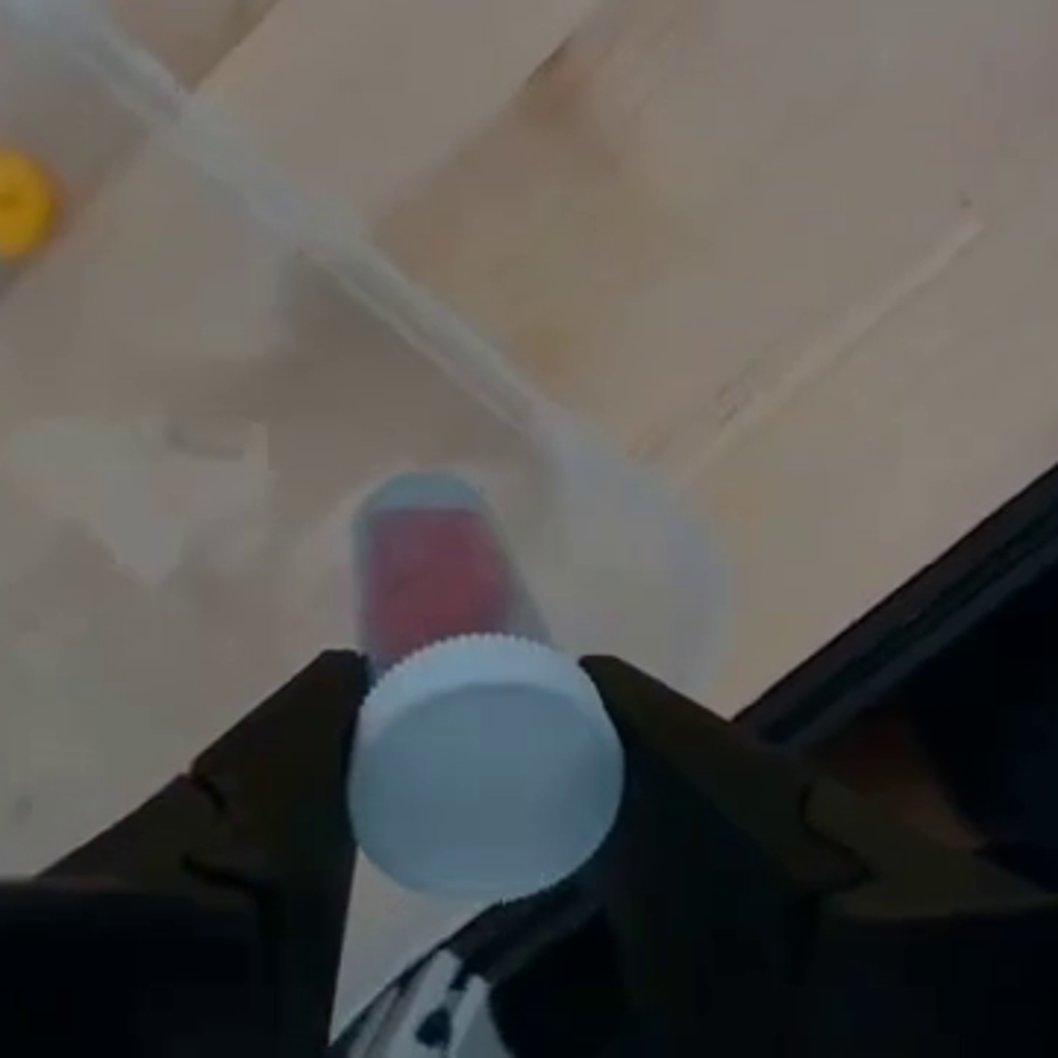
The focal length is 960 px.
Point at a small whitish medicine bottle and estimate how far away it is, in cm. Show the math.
Pixel: (486, 777)
Opposite edges: (375, 683), (598, 690)
Apparent size = √((598 − 375)² + (690 − 683)²) = 223 px
Real size ≈ 2.0 cm
Distance = focal length × real size / apparent size = 960 × 2.0 / 223 = 8.6 cm
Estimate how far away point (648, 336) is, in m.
0.221
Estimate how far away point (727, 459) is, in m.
0.230
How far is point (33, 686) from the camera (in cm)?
24.3
